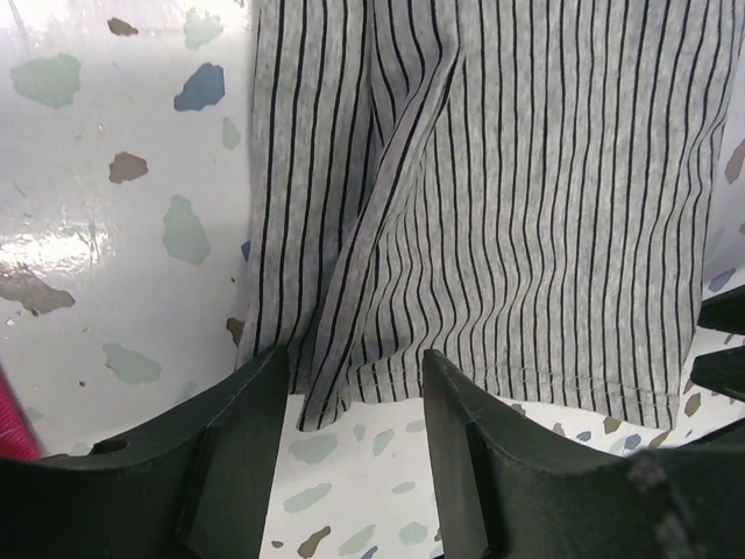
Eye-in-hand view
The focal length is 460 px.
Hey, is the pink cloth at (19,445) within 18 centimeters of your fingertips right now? Yes.
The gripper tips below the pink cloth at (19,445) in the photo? No.
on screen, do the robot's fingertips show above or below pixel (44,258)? Below.
